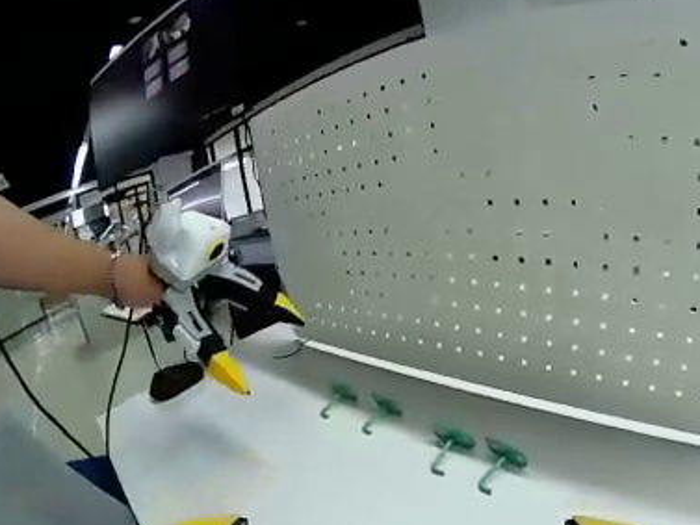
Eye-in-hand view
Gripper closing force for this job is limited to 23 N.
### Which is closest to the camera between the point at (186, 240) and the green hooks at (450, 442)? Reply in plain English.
The green hooks at (450, 442) is closest.

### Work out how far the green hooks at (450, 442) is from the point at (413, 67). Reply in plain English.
About 35.7 cm apart.

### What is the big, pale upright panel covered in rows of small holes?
A pegboard

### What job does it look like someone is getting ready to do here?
Putting hooks on a pegboard

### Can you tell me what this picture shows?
A person's hand holds a white and black gripper with yellow tips beside a pegboard, with four green hooks lying on a white surface.

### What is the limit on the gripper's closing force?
23 N

